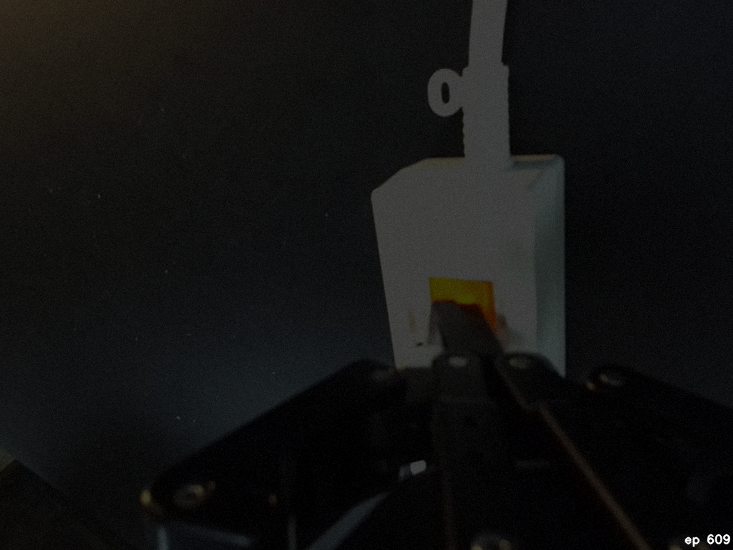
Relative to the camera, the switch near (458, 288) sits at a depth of 178 millimeters.
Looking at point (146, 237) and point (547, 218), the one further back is point (146, 237).
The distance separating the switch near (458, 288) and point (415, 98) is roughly 72 millimeters.
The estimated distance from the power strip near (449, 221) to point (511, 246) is 20 millimeters.
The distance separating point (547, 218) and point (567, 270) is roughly 34 millimeters.
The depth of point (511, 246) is 166 millimeters.
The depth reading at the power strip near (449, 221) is 171 millimeters.
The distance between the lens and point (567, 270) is 198 millimeters.
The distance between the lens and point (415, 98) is 200 millimeters.
